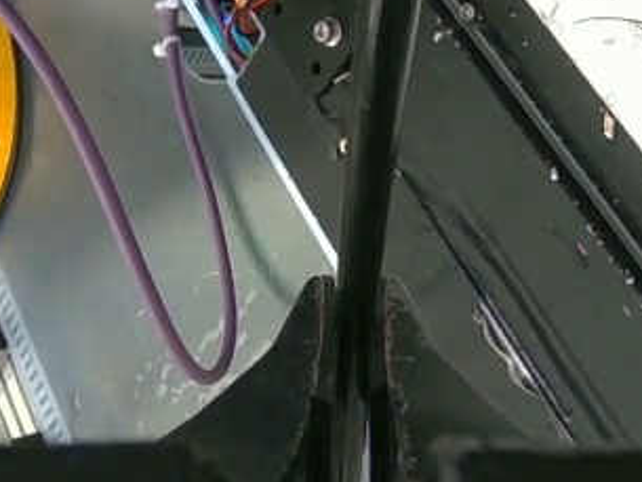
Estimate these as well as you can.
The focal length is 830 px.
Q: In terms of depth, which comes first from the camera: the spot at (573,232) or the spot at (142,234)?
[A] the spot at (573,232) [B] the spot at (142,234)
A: A
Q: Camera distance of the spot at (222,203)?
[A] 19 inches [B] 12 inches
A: A
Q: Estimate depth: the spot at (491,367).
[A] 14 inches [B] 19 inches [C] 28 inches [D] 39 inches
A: A
